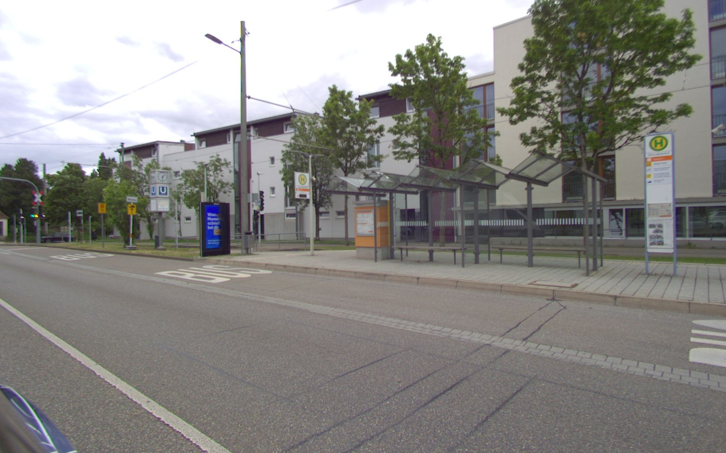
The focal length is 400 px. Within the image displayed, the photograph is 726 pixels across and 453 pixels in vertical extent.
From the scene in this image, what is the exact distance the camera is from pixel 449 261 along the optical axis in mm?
12639

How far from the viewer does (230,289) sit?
9.95 metres

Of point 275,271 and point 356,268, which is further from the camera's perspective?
point 275,271

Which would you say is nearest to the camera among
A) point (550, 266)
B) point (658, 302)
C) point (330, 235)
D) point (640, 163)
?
point (658, 302)

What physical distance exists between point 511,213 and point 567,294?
17.3m

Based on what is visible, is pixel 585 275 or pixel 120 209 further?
pixel 120 209

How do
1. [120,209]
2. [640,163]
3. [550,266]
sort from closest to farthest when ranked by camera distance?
[550,266] → [640,163] → [120,209]

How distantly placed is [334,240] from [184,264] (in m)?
17.7

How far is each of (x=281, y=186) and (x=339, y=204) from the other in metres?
6.09

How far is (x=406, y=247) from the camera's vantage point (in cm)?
1255

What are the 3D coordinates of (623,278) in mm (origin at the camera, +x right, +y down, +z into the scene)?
(5502, 1072, 8587)

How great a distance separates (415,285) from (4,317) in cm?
793

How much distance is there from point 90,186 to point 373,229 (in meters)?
54.8

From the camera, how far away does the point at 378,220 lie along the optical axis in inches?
525

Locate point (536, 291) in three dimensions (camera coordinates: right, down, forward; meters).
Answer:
(3.38, 1.22, 7.88)

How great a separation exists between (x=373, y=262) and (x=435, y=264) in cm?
211

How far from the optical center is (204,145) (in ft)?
138

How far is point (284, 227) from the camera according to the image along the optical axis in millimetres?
35361

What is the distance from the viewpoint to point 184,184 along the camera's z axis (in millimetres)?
35400

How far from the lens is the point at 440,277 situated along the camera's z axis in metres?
9.48

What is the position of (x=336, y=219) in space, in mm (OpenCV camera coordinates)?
(-2209, -600, 33275)

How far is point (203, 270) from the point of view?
540 inches
